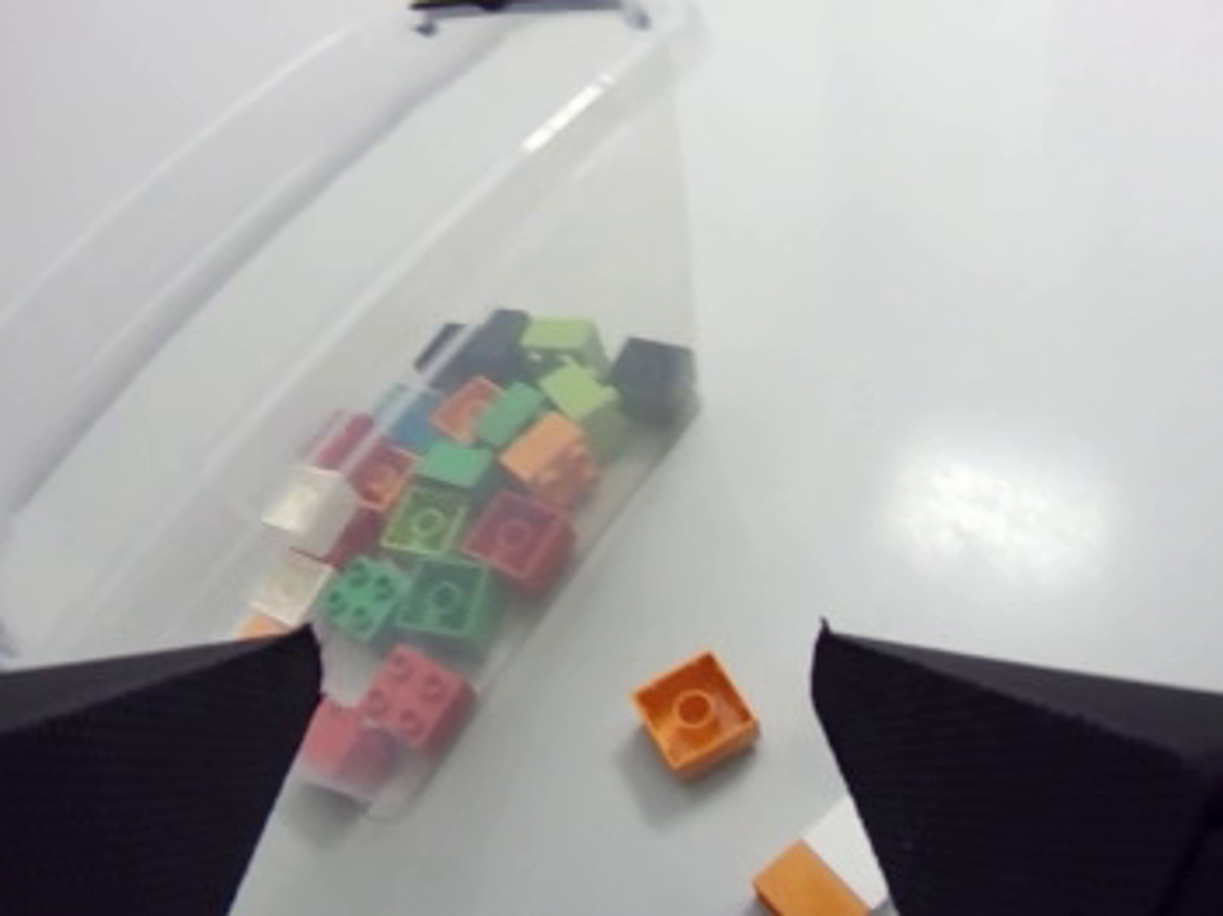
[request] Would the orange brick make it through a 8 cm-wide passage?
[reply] yes
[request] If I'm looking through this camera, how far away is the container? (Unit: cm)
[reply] 29.0 cm
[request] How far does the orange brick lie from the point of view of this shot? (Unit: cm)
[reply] 25.3 cm
